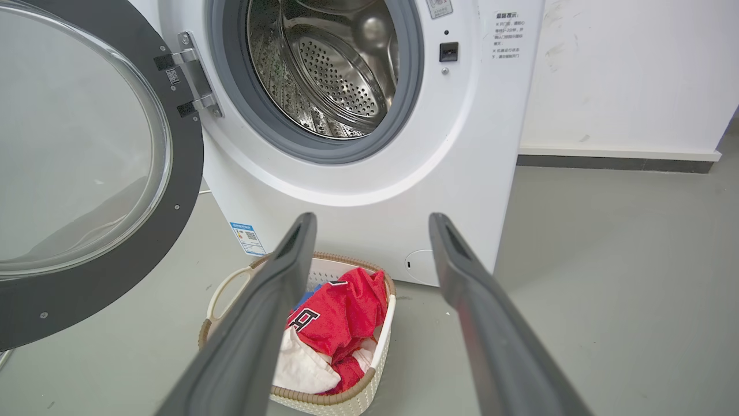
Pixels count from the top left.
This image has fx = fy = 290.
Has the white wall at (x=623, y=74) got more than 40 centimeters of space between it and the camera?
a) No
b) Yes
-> b) Yes
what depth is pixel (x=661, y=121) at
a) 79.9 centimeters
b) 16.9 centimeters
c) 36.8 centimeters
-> a) 79.9 centimeters
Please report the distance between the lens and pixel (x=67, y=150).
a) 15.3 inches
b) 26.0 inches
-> a) 15.3 inches
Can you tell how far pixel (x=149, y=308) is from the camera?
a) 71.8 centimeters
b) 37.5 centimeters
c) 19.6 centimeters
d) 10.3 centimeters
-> a) 71.8 centimeters
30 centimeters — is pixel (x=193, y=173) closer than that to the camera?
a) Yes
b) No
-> b) No
